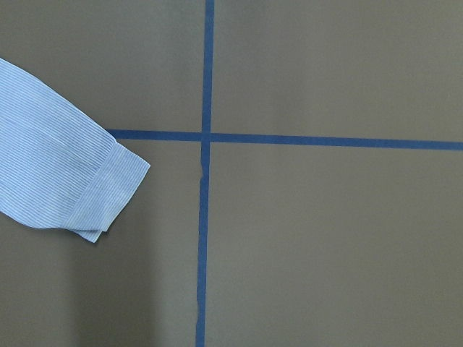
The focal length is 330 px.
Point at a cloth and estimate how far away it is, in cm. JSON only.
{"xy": [68, 177], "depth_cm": 35.5}
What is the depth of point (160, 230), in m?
0.365
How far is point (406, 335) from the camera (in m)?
0.387
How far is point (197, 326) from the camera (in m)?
0.367
